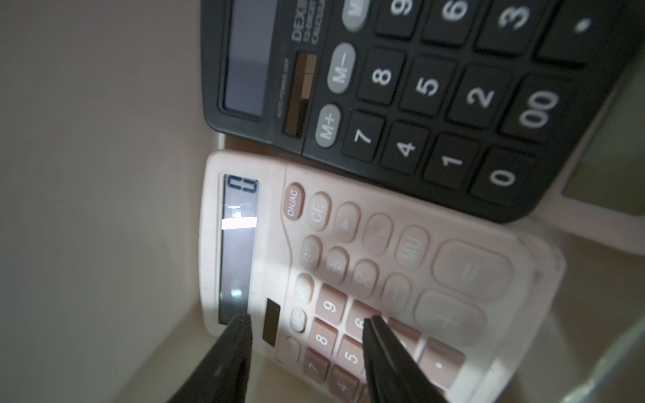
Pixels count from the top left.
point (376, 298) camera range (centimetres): 10.0
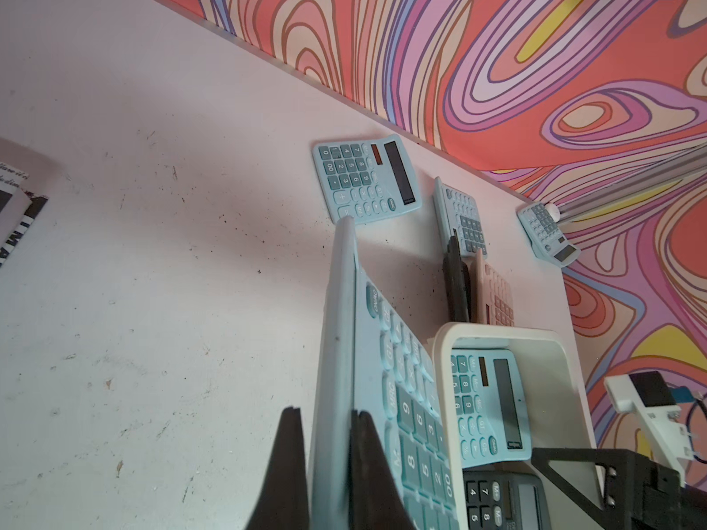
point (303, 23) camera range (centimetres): 41.1
